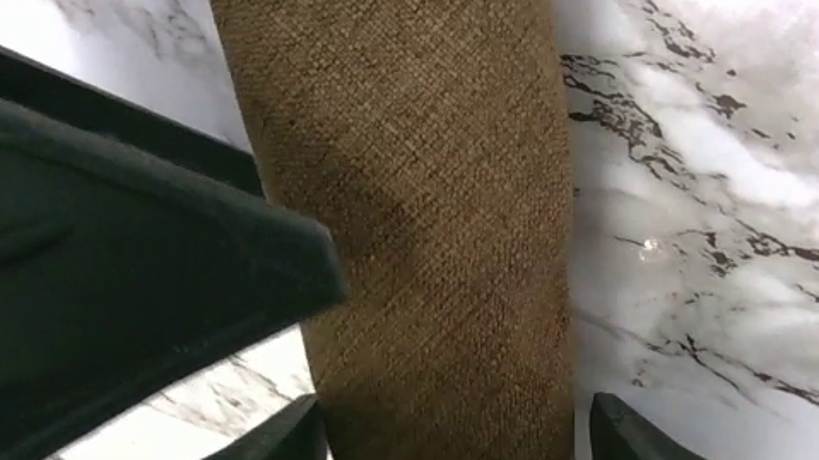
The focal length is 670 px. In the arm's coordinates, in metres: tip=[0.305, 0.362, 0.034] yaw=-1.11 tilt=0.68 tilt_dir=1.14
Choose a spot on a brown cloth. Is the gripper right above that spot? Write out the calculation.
Brown cloth: pixel (387, 35)
Spot straight below the gripper: (457, 410)
Gap right in the picture: about 0.003 m
Gap up in the picture: about 0.076 m
Picture right, in the arm's axes = (cos(yaw), sin(yaw)) = (cos(-1.11), sin(-1.11)) = (0.445, -0.896)
Picture up, in the arm's axes = (-sin(yaw), cos(yaw)) = (0.896, 0.445)
Move = gap right * picture right + gap up * picture up = 0.003 * (0.445, -0.896) + 0.076 * (0.896, 0.445) = (0.069, 0.031) m
Goal = tip + move = (0.305, 0.362) + (0.069, 0.031) = (0.374, 0.393) m
Distance to move = sqrt(0.069^2 + 0.031^2) = 0.076 m
Lined up (within 0.02 m)? 0.076 >= 0.02, so no
